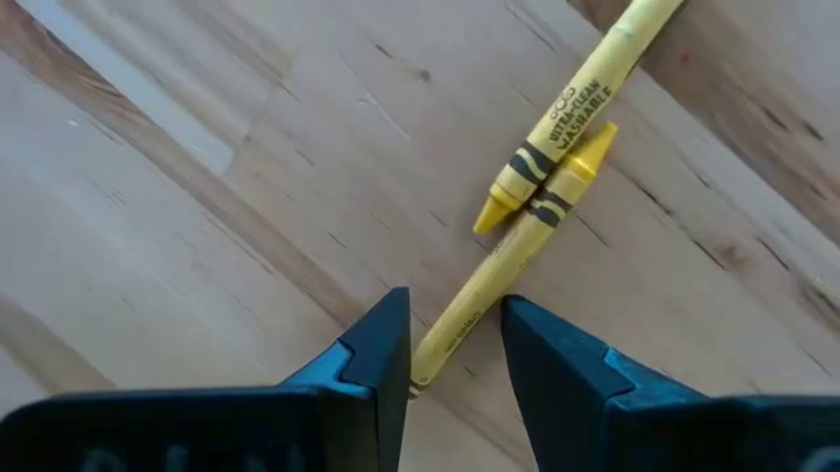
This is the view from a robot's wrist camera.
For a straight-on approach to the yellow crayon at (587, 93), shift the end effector 21 mm to the right and 53 mm up.
